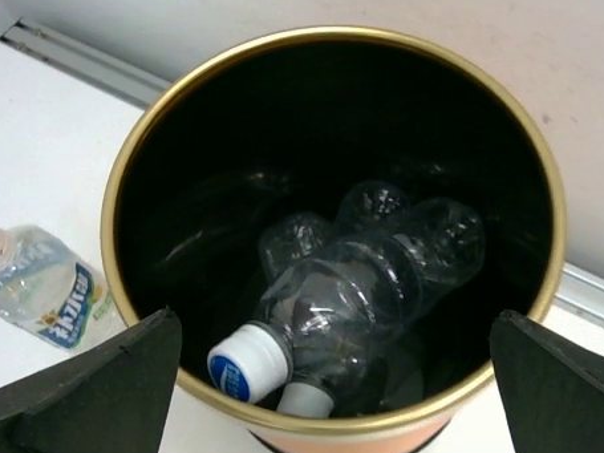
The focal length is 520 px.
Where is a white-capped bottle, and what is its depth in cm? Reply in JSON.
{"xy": [31, 279], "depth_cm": 34.9}
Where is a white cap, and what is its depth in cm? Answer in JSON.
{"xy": [248, 364], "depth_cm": 21.8}
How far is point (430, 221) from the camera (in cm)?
36.3
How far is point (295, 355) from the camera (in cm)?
24.0
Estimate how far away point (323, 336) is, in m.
0.246
